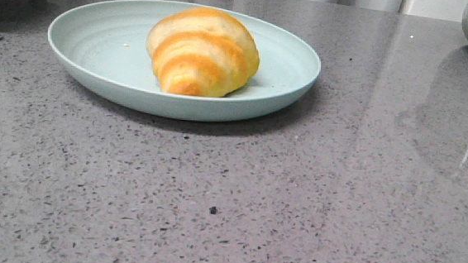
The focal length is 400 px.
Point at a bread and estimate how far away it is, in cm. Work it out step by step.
Location: (202, 52)
Edge pixels: (153, 71), (252, 36)
Size in pixels = √((252 - 153)² + (71 - 36)²) = 105 px
Actual size ≈ 7.8 cm
Depth = focal length × actual size / size in pixels = 400 × 7.8 / 105 = 29.7 cm
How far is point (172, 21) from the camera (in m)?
0.29
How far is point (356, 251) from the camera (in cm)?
19.5
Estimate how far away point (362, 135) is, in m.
0.29
